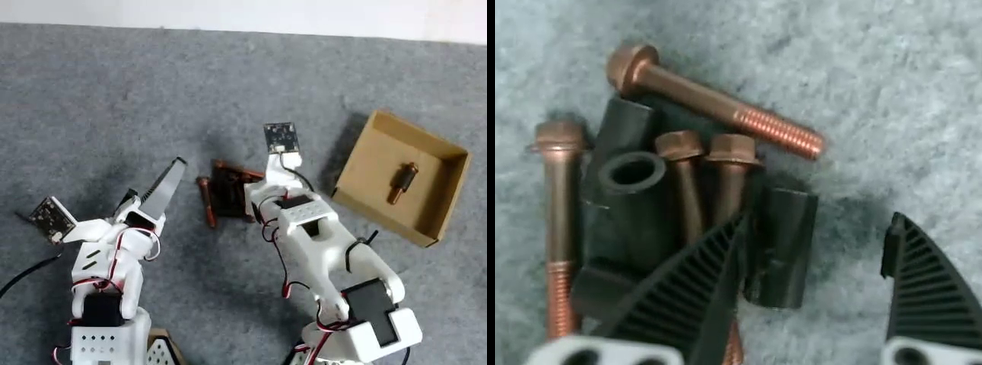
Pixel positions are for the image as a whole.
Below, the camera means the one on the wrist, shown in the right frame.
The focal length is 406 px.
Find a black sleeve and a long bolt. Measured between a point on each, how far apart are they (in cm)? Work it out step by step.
Black sleeve: at (786, 248), depth ≈ 12.0 cm
Long bolt: at (712, 107), depth ≈ 12.8 cm
Difference in the image plane ≈ 4.8 cm
Depth difference = 12.8 - 12.0 = 0.8 cm
Total distance = sqrt(difference in the image plane^2 + depth difference^2) = sqrt(4.8^2 + 0.8^2) = 4.9 cm
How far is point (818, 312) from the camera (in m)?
0.125
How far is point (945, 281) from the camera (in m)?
0.093
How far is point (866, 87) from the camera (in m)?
0.134
